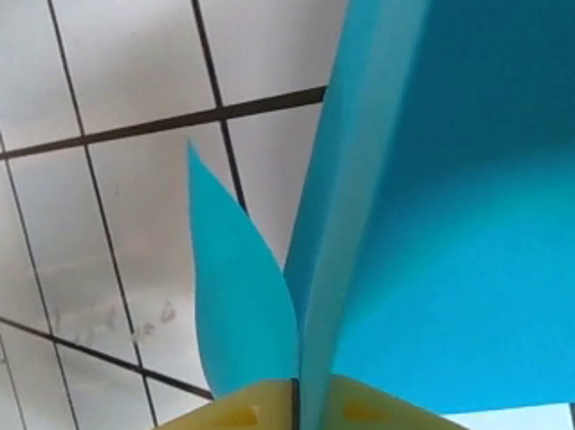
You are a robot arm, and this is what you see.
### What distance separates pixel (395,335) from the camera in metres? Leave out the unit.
0.136

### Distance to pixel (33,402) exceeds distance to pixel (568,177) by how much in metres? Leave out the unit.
0.333

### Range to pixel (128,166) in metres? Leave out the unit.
0.265

